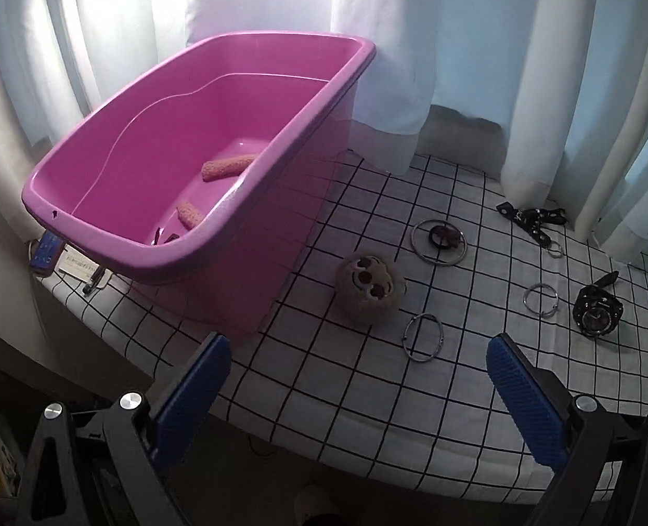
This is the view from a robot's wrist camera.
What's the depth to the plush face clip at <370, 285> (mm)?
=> About 297 mm
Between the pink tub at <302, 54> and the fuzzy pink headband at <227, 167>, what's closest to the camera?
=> The pink tub
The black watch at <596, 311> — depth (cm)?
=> About 26.3 cm
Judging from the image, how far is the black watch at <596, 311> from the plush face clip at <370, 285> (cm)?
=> About 26.9 cm
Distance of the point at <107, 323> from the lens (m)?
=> About 0.315 m
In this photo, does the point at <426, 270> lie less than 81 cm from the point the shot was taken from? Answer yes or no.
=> Yes
